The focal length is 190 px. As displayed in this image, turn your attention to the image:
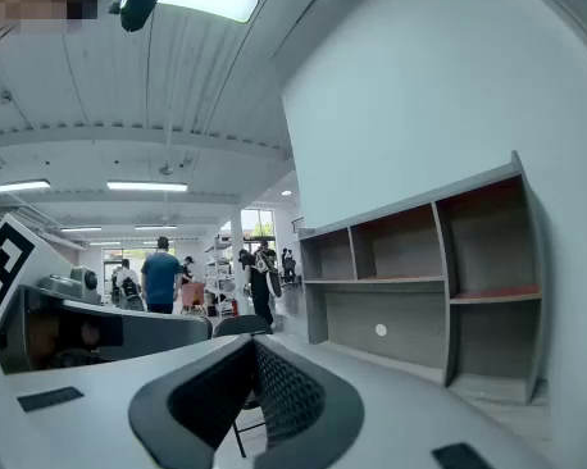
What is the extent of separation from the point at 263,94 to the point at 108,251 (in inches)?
199.49

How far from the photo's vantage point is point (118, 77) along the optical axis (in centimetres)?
103.0

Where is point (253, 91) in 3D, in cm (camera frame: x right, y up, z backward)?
(-37.9, 155.4, -178.6)

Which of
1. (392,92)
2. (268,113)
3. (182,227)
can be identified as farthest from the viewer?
(182,227)

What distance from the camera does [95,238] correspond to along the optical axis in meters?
3.346

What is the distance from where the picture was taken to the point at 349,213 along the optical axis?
0.936 m

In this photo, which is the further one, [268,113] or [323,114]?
[268,113]

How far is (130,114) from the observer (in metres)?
1.486

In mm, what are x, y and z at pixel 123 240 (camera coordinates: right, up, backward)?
(-4279, -140, -3755)

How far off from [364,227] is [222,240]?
428.6cm

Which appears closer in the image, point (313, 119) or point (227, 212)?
point (313, 119)

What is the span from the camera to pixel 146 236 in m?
4.100

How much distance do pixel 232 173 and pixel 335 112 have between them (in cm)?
277.4

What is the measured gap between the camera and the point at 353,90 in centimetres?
86.4

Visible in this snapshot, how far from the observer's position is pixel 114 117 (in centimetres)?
141.1

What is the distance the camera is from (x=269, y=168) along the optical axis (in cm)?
342.7

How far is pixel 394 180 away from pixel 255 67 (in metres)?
1.733

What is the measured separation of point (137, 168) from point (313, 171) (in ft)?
9.761

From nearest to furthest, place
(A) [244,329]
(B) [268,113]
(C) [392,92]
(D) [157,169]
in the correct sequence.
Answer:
(C) [392,92]
(A) [244,329]
(B) [268,113]
(D) [157,169]

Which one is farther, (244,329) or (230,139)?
(230,139)

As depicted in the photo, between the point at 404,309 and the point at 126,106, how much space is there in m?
2.835

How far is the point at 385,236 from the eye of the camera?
78.8 centimetres

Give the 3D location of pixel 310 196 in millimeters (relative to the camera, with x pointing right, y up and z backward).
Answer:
(105, 223, -1146)
